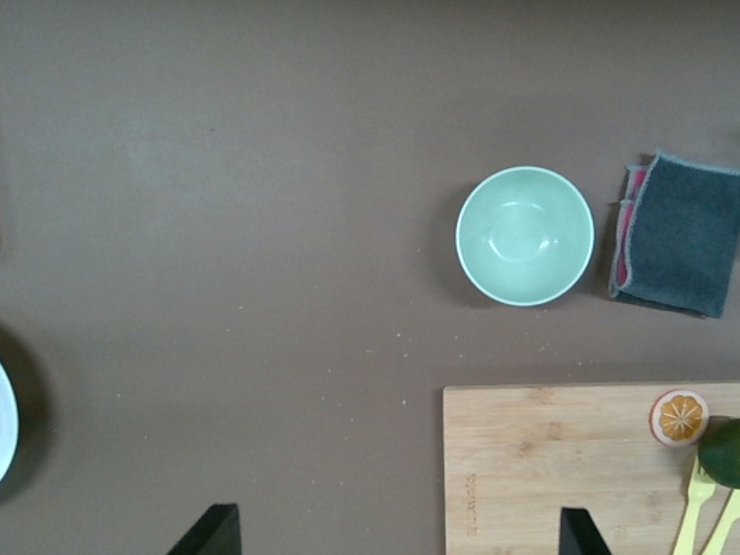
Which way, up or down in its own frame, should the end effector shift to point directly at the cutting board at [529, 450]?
The gripper should go down.
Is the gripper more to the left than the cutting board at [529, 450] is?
yep
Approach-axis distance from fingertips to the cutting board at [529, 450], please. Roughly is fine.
Something like 0.36 meters.
